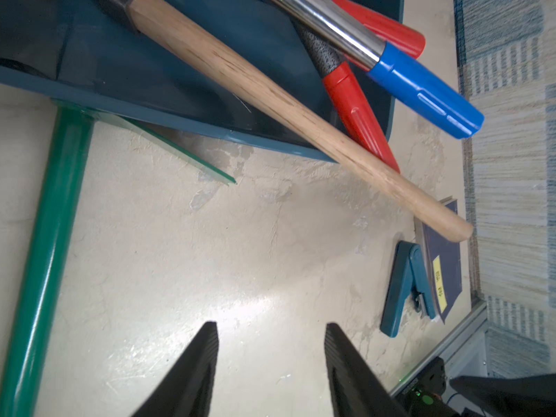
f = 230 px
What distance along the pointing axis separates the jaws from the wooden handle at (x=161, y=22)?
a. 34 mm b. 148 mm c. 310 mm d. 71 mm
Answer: b
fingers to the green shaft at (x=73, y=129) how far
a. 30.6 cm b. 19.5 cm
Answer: b
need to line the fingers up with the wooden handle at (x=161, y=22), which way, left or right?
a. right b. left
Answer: b
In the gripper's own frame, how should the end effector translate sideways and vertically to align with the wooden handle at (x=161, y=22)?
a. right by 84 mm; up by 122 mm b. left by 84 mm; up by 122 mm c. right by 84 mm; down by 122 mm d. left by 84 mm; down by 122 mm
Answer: b
